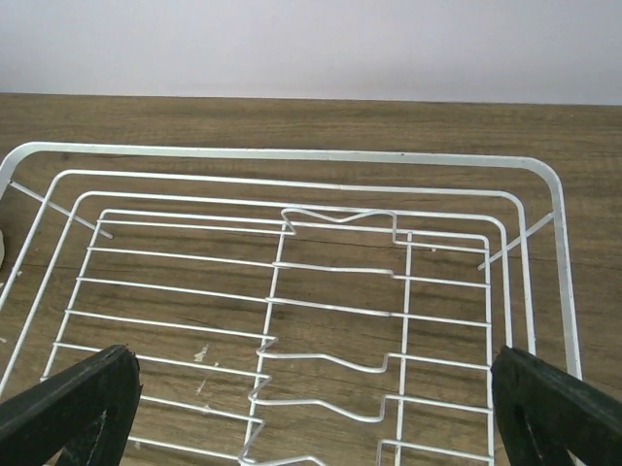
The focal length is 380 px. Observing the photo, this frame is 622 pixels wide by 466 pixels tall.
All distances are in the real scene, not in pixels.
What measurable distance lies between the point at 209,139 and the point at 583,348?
40.3 cm

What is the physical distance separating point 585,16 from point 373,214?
0.23 meters

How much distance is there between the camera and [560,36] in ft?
1.02

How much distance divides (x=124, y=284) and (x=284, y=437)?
0.21m

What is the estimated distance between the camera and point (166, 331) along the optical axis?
1.139ft

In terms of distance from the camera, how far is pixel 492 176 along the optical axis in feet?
1.17

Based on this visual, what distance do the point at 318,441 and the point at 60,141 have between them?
0.45m

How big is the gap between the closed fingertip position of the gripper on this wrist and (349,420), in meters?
0.23

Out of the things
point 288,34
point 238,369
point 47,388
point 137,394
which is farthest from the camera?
point 288,34

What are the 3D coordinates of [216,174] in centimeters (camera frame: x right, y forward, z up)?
(-10.0, 40.7, 6.3)

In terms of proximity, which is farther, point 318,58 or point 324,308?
point 318,58

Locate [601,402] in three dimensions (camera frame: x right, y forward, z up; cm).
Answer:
(5.0, 6.4, -2.9)

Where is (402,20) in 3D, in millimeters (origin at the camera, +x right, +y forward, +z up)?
(80, 321, 181)

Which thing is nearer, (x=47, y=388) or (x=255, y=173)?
(x=47, y=388)

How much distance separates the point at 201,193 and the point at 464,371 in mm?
298

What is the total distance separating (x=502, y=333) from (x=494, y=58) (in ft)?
0.80

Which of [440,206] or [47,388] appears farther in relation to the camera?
[440,206]

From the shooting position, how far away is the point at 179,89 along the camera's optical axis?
450 mm

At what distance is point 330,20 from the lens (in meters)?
0.33

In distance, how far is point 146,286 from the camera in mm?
367

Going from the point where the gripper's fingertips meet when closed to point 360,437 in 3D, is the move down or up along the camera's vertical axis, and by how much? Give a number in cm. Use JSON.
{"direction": "down", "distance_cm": 12.4}

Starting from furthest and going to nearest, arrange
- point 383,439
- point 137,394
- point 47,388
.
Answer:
1. point 383,439
2. point 137,394
3. point 47,388

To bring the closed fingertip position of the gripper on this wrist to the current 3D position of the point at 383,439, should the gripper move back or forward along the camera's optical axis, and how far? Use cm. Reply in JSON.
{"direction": "forward", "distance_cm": 19.1}

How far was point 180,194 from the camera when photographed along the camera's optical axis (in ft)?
1.32

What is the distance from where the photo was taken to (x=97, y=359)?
0.266 feet

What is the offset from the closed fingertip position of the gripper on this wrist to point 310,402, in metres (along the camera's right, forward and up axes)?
(-0.001, 0.206, -0.101)

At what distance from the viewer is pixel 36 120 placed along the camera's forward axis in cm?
48.1
